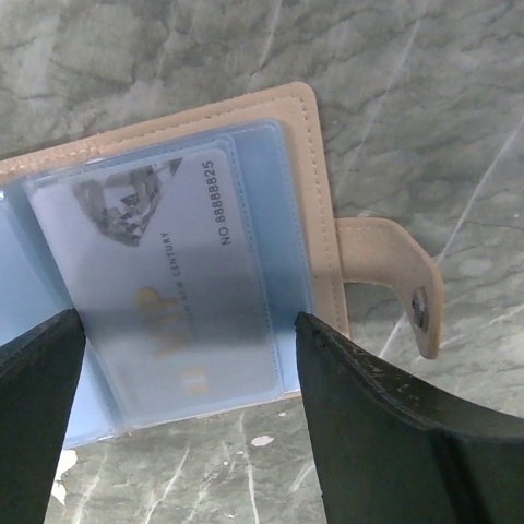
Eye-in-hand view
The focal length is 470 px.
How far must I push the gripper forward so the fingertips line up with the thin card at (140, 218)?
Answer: 0.6 in
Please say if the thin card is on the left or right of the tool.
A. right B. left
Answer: B
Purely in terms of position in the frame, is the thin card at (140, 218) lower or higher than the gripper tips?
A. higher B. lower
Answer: A
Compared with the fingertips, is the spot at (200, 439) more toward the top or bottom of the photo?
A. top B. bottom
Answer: B
